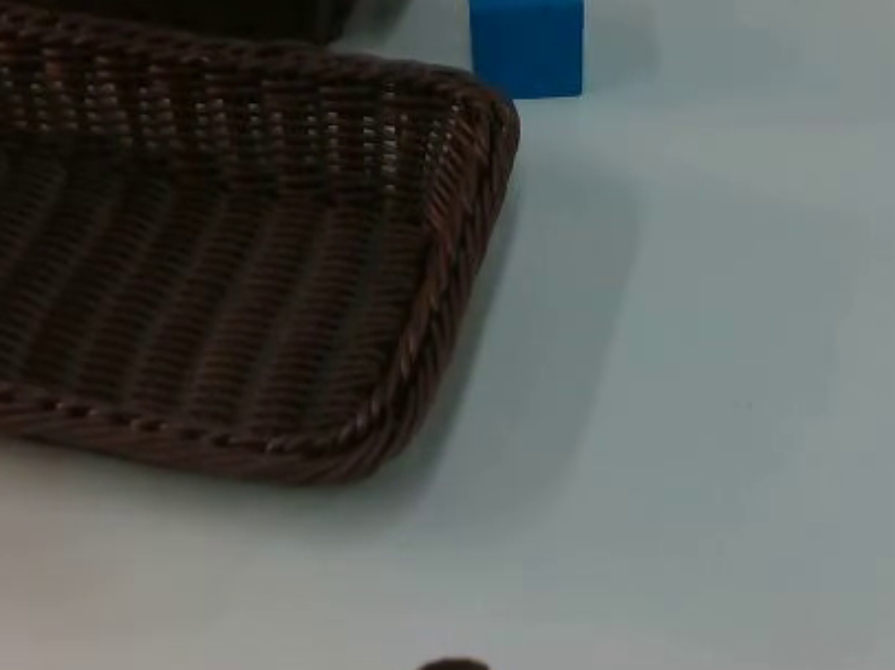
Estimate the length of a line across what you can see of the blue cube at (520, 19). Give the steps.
Actual span ≈ 5.0 cm
Opposite edges: (468, 23), (584, 16)
Span in pixels = sqrt((584 - 468)^2 + (23 - 16)^2) = 116 px
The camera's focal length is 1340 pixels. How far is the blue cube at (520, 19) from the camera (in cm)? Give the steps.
Depth = focal length * actual span / span in pixels = 1340 * 5.0 / 116 = 57.8 cm
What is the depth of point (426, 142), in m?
0.519
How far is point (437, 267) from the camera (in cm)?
45.8
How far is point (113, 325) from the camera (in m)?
0.497
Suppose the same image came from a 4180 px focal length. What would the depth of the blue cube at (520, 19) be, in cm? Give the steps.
Depth = focal length * actual span / span in pixels = 4180 * 5.0 / 116 = 180.2 cm
